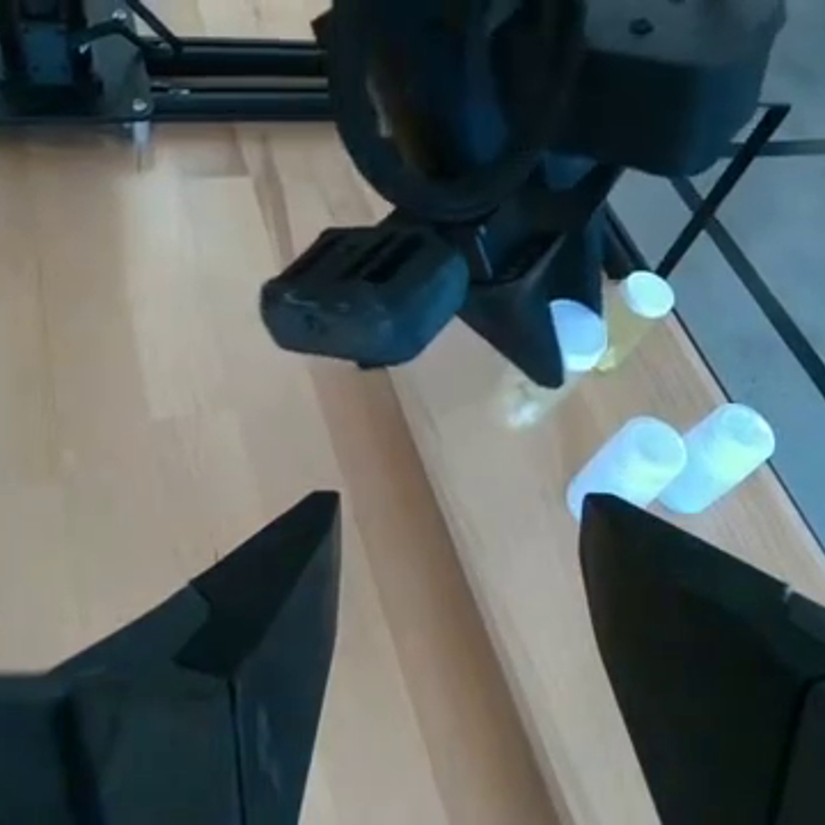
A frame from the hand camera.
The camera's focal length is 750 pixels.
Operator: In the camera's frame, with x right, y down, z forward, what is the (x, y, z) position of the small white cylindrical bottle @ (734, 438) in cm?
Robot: (16.3, 1.5, 34.9)
